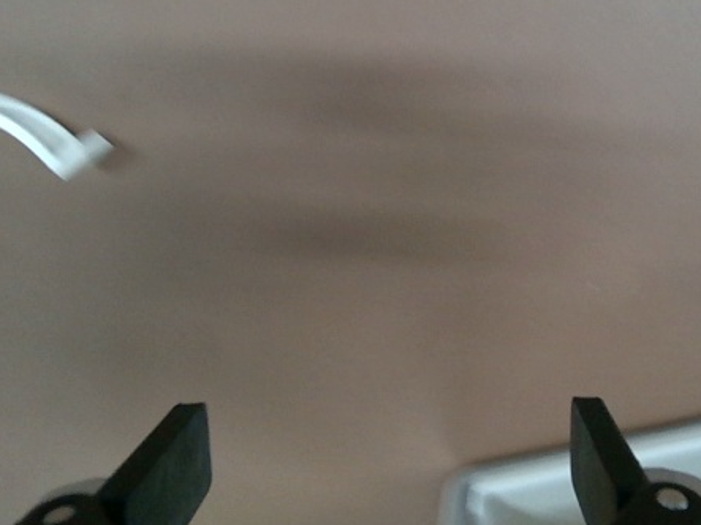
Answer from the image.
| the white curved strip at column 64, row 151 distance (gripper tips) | 0.30 meters |
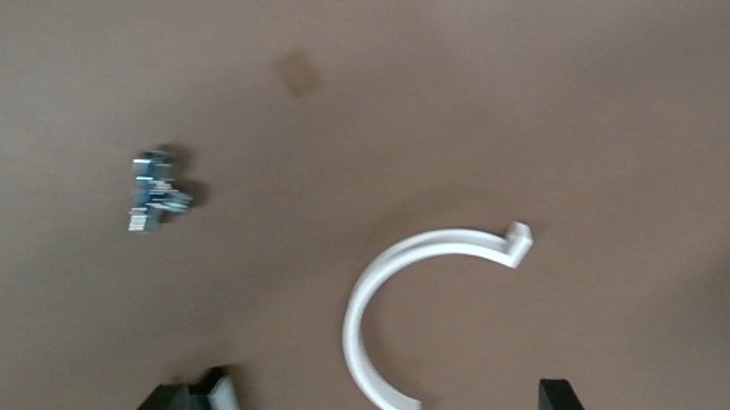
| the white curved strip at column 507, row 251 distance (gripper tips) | 0.27 meters |
